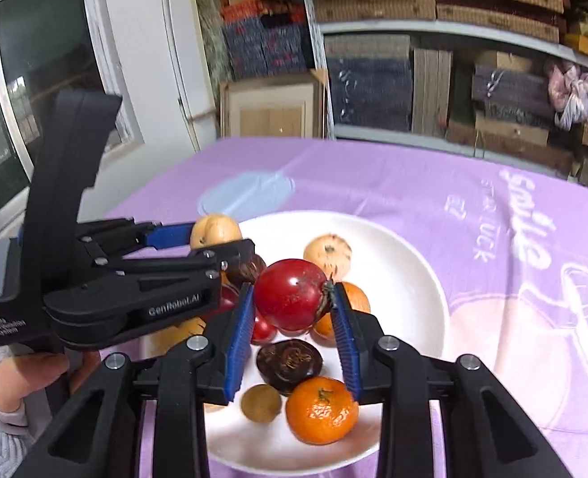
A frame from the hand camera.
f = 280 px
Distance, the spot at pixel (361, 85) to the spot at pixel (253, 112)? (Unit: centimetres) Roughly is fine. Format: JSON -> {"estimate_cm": 57}
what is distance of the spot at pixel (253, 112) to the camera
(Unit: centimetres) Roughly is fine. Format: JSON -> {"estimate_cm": 132}
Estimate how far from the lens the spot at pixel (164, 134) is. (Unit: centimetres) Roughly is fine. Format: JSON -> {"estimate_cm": 127}
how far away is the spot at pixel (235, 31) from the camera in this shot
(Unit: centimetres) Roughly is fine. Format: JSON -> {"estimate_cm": 122}
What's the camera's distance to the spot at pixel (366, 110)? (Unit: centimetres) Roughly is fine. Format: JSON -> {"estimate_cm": 116}
